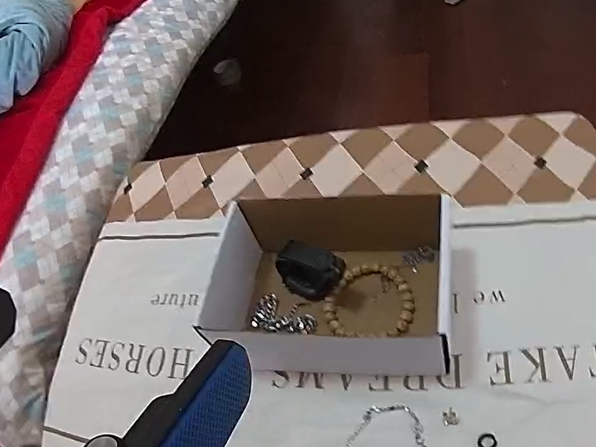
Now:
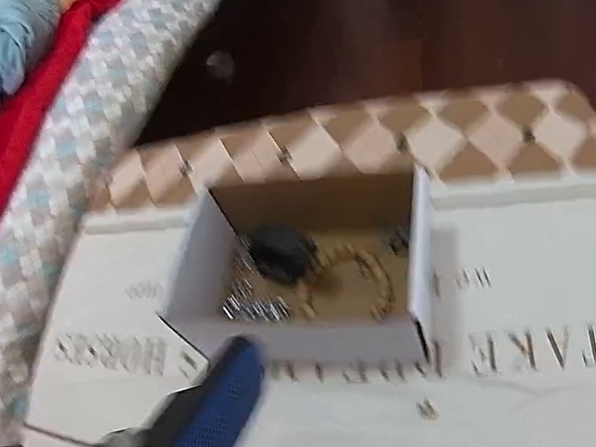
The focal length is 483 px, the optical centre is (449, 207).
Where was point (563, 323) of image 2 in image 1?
[572, 341]
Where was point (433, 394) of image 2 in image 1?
[453, 404]
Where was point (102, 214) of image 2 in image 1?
[122, 221]
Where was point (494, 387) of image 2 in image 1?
[508, 397]
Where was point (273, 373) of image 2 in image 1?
[299, 383]
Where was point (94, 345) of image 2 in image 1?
[117, 350]
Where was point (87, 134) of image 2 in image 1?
[104, 140]
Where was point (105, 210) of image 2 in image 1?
[125, 218]
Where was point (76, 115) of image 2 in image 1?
[92, 120]
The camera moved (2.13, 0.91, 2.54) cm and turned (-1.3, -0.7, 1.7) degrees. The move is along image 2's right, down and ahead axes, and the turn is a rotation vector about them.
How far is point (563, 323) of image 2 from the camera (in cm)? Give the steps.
In image 1: (572, 341)
Lens distortion: too large to triangulate
Depth ≈ 33.4 cm
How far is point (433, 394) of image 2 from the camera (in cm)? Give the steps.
In image 1: (453, 404)
Lens distortion: too large to triangulate
Depth ≈ 30.8 cm
